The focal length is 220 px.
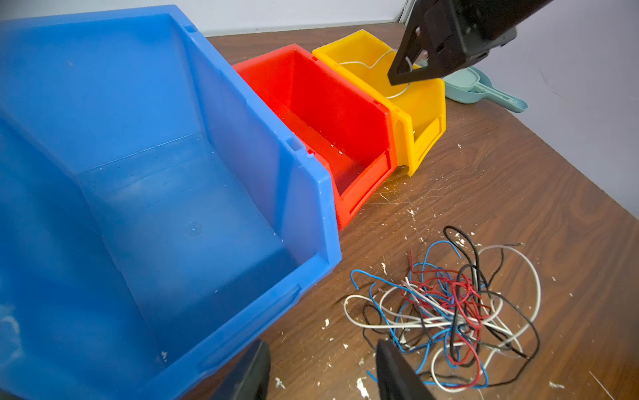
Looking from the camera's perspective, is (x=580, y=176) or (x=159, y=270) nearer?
(x=159, y=270)

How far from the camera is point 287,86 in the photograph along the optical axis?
11.60 inches

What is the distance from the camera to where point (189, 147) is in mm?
265

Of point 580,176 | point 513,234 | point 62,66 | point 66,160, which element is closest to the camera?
point 62,66

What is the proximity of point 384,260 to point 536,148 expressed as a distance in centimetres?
44.5

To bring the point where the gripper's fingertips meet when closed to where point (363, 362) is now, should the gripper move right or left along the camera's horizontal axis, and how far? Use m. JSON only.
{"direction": "right", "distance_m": 0.039}

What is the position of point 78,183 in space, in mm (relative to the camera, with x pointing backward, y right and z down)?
(-218, -235, -32)

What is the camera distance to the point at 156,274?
19.6cm

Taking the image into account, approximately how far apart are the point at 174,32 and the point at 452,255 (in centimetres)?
35.6

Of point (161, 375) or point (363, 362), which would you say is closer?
point (161, 375)

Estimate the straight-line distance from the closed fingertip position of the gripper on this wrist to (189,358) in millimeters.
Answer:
85

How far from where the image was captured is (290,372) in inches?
7.20

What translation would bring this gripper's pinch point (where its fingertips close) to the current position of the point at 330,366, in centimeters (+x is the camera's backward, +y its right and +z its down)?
(-9.6, 0.9, 6.8)

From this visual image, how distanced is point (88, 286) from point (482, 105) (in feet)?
2.154

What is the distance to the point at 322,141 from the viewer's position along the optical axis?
1.035 feet

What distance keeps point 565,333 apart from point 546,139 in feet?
1.348

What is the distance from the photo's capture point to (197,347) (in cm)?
13.1

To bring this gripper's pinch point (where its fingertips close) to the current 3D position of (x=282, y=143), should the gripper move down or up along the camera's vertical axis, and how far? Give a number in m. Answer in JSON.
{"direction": "up", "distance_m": 0.096}

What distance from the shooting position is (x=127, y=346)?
5.31 inches

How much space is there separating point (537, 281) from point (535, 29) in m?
0.474

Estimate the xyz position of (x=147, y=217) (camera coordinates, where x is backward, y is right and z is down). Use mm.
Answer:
(-218, -167, 0)

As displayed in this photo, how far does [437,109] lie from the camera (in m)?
0.318

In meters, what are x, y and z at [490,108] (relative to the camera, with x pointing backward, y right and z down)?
(-0.483, 0.367, -0.220)

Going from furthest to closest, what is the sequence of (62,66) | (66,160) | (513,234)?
(513,234), (66,160), (62,66)

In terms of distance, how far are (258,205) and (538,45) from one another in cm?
62.0

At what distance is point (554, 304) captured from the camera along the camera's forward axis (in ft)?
0.896

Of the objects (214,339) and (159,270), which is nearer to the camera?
(214,339)
